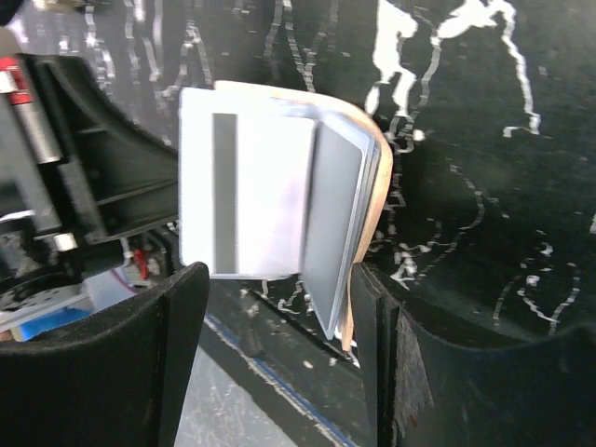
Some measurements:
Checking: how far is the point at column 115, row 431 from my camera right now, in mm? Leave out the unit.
72
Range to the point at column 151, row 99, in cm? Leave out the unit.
30.4
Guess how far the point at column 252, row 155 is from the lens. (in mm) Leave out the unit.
177
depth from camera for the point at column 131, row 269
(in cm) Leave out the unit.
44.7
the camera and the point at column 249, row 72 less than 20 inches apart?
yes
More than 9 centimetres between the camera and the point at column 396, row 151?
yes
